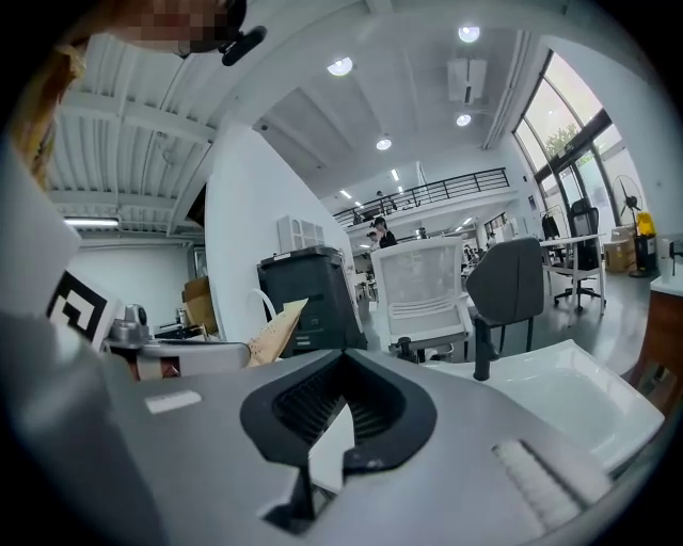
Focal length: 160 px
The distance of the surface at (399, 256) from the surface at (345, 186) is about 623cm.
In this photo, of the surface at (345, 186) and the surface at (290, 204), the more distant one is the surface at (345, 186).
Of the surface at (399, 256) and the surface at (396, 170), the one sitting further away is the surface at (396, 170).
Weighing the surface at (260, 223) against the surface at (220, 308) for camera distance, the nearer is the surface at (220, 308).
In this image, the depth of the surface at (401, 301) is roughly 77cm.
The distance from the surface at (290, 204) to the surface at (220, 308) is 240cm.
The straight-line distance between the surface at (401, 301) and the surface at (260, 223) is 214cm.
